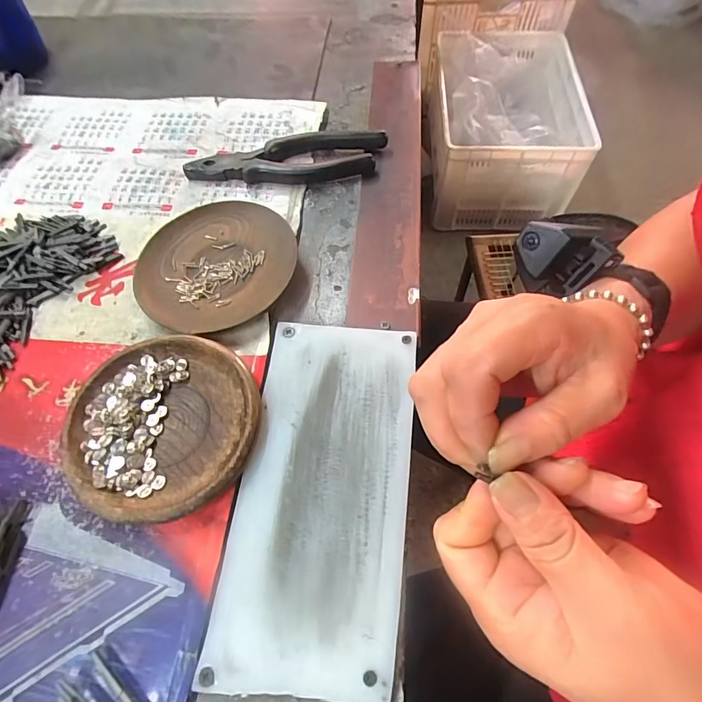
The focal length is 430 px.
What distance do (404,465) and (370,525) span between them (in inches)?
1.47

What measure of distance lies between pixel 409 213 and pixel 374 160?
0.208 ft

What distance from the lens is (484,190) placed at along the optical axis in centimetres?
106.1

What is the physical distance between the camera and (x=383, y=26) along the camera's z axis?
47.9 cm

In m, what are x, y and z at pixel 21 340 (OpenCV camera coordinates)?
(-0.234, -0.007, 0.304)

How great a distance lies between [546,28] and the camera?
122.7 cm

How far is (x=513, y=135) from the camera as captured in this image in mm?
1039

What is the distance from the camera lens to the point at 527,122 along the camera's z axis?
107.1cm

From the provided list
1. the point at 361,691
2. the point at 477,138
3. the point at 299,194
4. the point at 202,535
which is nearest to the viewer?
the point at 361,691

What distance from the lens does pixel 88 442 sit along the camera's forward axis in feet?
0.820

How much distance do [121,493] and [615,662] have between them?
237 mm

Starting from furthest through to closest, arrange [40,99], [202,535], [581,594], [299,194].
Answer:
1. [40,99]
2. [299,194]
3. [202,535]
4. [581,594]

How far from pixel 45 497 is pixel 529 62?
1.485 metres

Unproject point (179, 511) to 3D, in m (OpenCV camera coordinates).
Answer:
(-0.091, 0.085, 0.226)

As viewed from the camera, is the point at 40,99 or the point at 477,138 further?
the point at 477,138

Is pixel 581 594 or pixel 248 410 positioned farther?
pixel 248 410

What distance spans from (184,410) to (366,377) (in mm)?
115

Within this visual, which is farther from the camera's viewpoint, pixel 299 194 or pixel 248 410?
pixel 299 194

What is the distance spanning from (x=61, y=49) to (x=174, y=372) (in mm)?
489

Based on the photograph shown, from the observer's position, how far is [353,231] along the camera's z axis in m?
0.335

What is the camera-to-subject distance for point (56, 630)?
219 mm

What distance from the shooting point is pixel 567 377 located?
180mm

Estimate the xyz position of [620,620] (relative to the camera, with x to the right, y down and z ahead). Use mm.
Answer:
(87, 87, 138)
